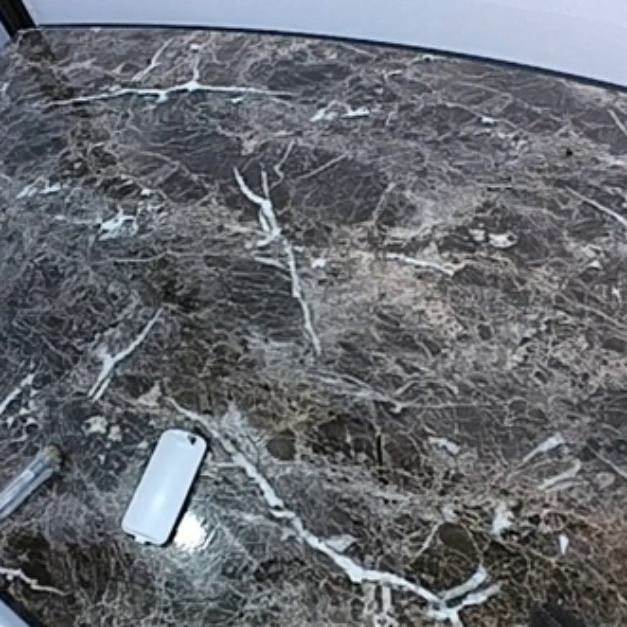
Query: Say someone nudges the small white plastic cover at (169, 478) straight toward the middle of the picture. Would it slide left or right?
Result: right
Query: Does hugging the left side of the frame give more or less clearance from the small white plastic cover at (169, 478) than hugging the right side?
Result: less
